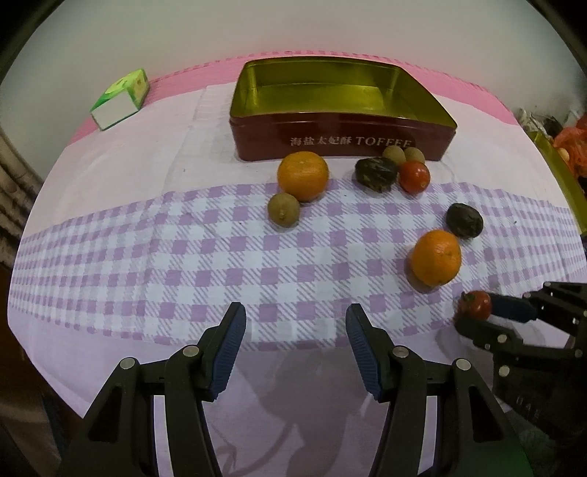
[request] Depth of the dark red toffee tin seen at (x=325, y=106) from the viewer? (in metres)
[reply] About 0.247 m.
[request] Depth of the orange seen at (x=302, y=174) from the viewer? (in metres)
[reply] About 0.162 m.
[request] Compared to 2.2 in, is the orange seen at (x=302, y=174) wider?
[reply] No.
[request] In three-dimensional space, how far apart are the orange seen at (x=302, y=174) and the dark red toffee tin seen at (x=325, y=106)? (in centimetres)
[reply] About 15.6 cm.
